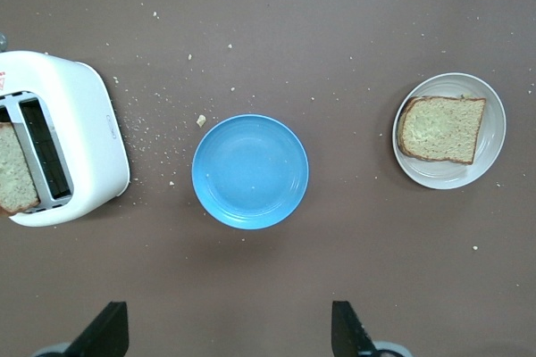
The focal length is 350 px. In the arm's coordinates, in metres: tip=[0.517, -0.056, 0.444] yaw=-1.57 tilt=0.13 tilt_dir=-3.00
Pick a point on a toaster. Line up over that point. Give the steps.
Toaster: at (54, 100)
Going straight down, the gripper lands at: (242, 159)
Error right in the image ≈ -0.225 m
Error up in the image ≈ 0.104 m
Image right, in the arm's axes = (cos(yaw), sin(yaw)) = (cos(-1.57), sin(-1.57)) = (0.001, -1.000)
Image up, in the arm's axes = (-sin(yaw), cos(yaw)) = (1.000, 0.001)
Move = error right × image right + error up × image up = -0.225 × (0.001, -1.000) + 0.104 × (1.000, 0.001) = (0.104, 0.225) m
New position = tip + move = (0.517, -0.056) + (0.104, 0.225) = (0.621, 0.169) m
Length of the move = √(0.104² + 0.225²) = 0.248 m
Already lined up (within 0.02 m)? 0.248 ≥ 0.02, so no
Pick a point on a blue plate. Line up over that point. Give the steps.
Blue plate: at (251, 171)
Going straight down, the gripper lands at: (242, 159)
Error right in the image ≈ 0.015 m
Error up in the image ≈ -0.021 m
Image right, in the arm's axes = (cos(yaw), sin(yaw)) = (cos(-1.57), sin(-1.57)) = (0.001, -1.000)
Image up, in the arm's axes = (-sin(yaw), cos(yaw)) = (1.000, 0.001)
Move = error right × image right + error up × image up = 0.015 × (0.001, -1.000) + (-0.021) × (1.000, 0.001) = (-0.021, -0.015) m
New position = tip + move = (0.517, -0.056) + (-0.021, -0.015) = (0.496, -0.071) m
Length of the move = √((-0.021)² + (-0.015)²) = 0.026 m
Already lined up (within 0.02 m)? 0.026 ≥ 0.02, so no
